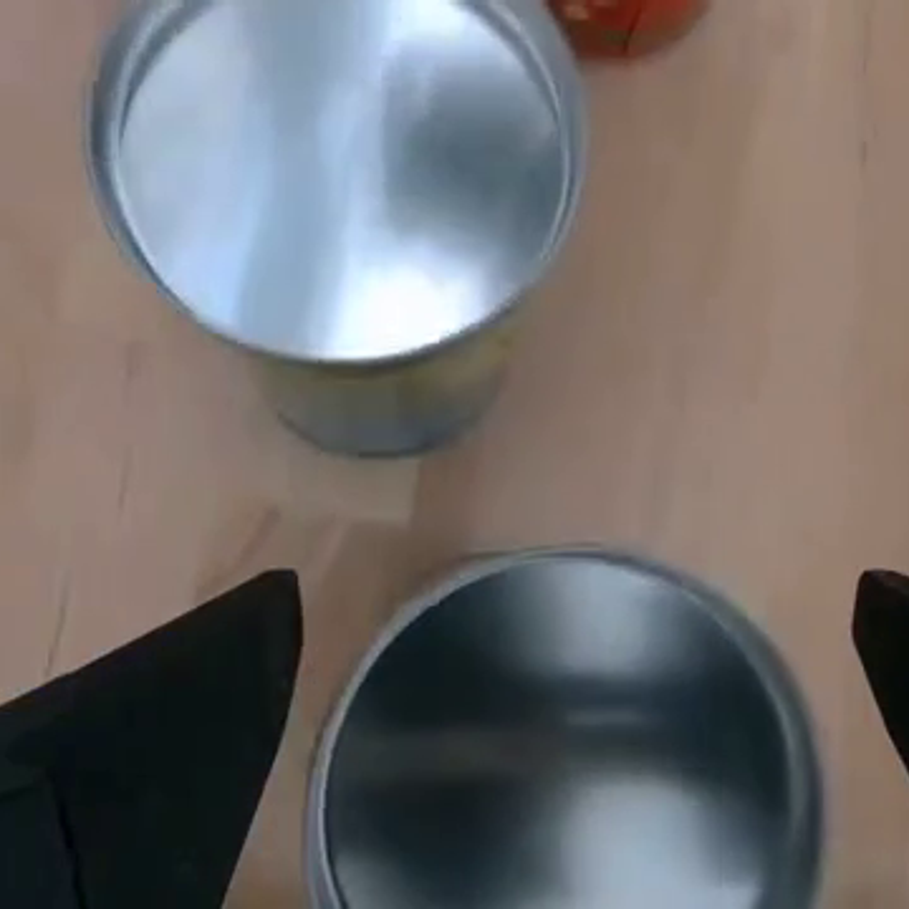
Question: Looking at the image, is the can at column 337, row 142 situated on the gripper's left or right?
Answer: Should be left.

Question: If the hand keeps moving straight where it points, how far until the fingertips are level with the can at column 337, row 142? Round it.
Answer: 0.03 m forward.

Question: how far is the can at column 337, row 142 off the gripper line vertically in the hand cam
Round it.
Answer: Target offset 0.06 m up.

